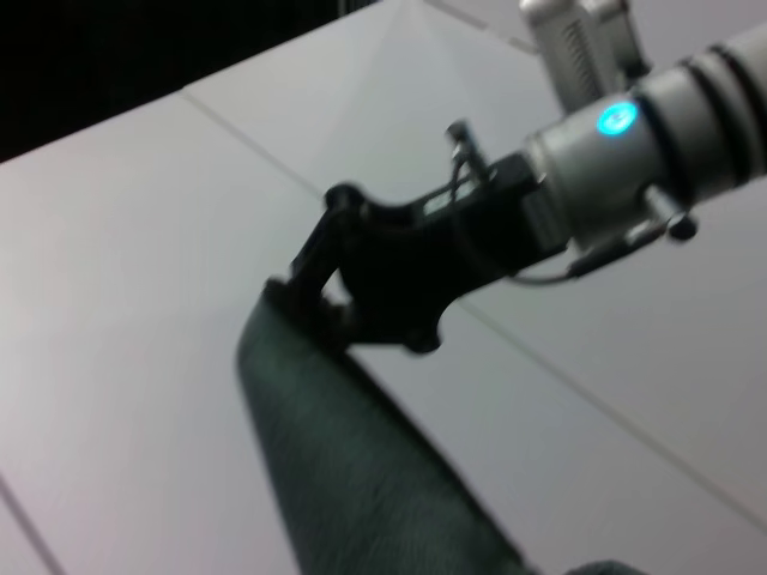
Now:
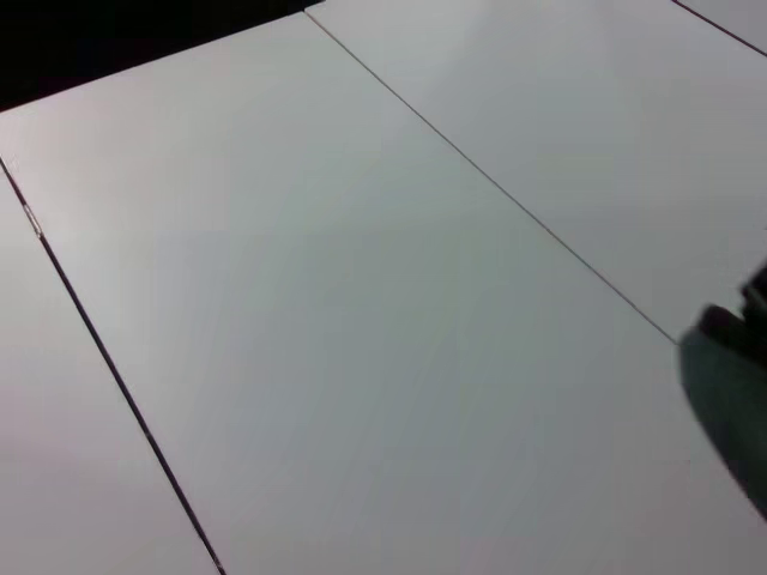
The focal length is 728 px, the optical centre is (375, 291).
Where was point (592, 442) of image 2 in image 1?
[503, 496]
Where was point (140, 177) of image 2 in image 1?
[19, 274]
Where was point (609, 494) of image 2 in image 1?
[525, 548]
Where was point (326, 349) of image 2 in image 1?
[228, 433]
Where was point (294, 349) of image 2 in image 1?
[193, 438]
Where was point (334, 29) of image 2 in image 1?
[215, 103]
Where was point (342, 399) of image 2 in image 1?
[247, 485]
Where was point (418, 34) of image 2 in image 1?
[299, 101]
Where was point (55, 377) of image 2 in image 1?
out of view
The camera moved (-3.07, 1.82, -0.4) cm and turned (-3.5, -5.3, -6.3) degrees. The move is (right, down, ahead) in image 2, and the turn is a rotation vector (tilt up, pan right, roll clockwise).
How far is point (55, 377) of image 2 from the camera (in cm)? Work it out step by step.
Same point in image 1: out of view, so can't triangulate
Depth by eye ≈ 56.7 cm
